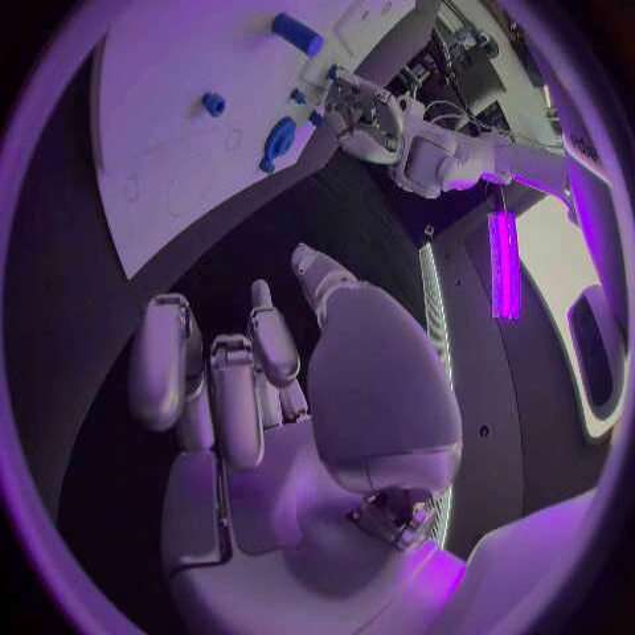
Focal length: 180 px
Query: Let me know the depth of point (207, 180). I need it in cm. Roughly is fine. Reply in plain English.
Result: The camera is separated from point (207, 180) by 16 cm.
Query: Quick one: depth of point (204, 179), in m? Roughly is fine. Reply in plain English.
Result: The camera sees point (204, 179) at a depth of 0.15 m.
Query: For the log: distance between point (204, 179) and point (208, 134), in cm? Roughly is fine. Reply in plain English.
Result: Between point (204, 179) and point (208, 134), the distance is 5 cm.
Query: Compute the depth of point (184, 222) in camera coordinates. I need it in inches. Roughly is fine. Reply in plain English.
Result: From where the picture was taken, point (184, 222) is about 7 in away.
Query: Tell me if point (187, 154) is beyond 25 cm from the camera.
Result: No.
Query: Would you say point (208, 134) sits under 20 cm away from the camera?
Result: Yes.
